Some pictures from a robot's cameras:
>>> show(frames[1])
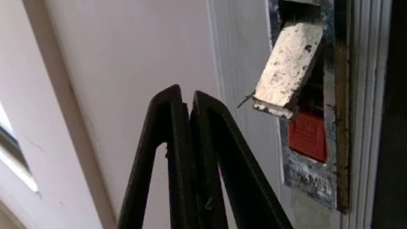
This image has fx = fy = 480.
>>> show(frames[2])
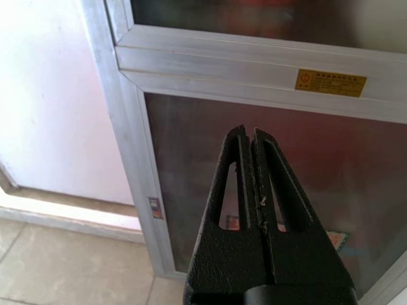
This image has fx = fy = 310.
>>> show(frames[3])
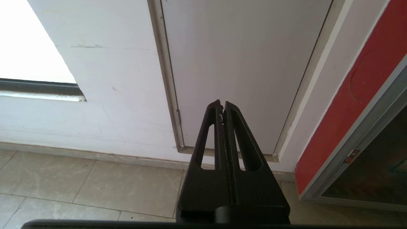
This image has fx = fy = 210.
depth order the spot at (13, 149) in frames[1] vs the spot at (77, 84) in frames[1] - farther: spot at (13, 149) in frames[1]
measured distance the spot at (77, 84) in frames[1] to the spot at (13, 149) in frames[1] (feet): 2.8
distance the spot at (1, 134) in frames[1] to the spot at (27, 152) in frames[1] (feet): 1.5
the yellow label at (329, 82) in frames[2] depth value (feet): 1.3
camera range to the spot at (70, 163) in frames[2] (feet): 3.4
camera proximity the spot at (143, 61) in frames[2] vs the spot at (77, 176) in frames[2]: spot at (143, 61) in frames[2]
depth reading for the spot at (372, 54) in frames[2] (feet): 1.2
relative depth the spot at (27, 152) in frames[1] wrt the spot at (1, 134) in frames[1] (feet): -1.3
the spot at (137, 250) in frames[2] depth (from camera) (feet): 4.0
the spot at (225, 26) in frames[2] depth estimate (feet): 1.2
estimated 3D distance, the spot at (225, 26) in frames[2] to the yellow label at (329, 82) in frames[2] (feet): 0.5
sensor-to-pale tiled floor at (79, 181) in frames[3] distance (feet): 3.9
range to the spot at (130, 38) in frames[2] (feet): 1.4
